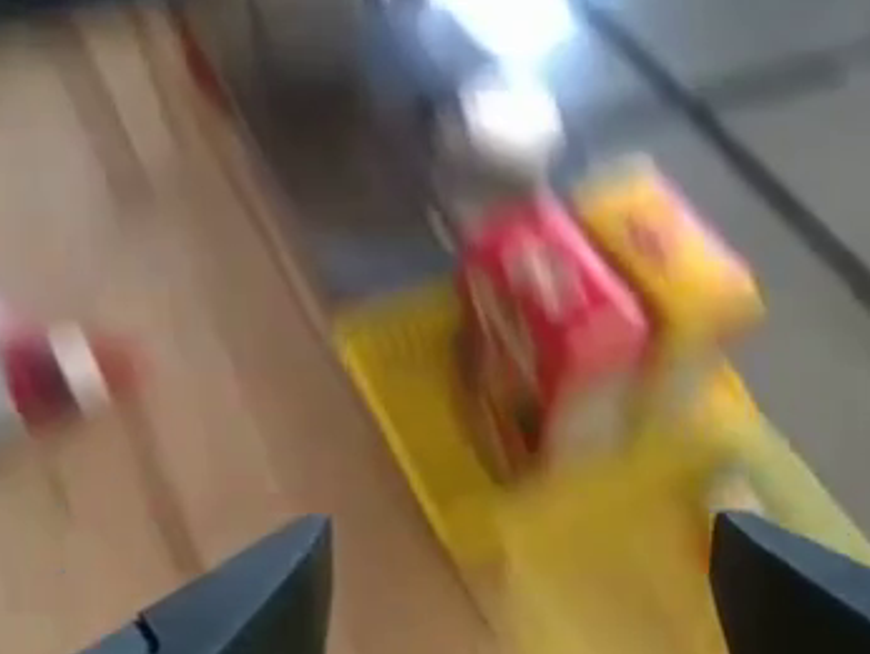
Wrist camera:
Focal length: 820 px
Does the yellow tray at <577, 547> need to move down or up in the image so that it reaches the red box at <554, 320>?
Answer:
Up.
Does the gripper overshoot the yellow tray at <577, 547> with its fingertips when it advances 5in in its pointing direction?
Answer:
No.
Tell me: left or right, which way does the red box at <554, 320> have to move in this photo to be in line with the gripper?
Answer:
Left.
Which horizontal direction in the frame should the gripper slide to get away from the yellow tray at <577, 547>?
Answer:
Left.
